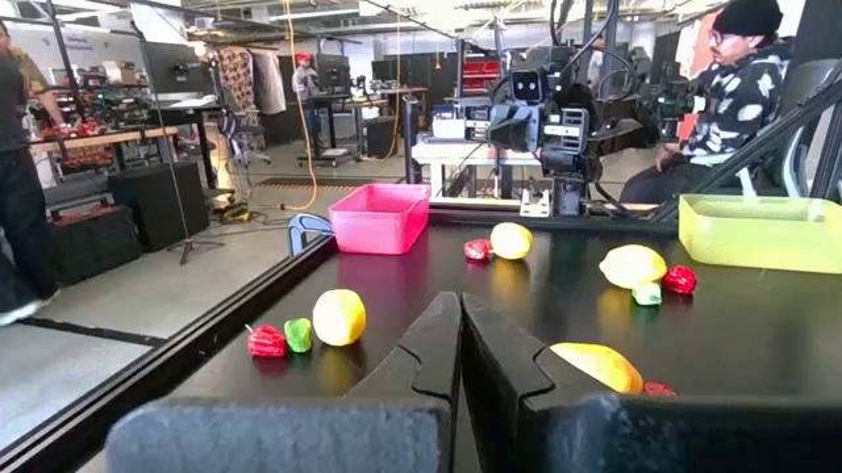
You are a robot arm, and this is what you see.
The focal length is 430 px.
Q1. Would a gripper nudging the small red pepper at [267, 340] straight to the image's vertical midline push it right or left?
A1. right

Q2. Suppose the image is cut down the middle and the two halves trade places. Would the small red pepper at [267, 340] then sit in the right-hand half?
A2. yes

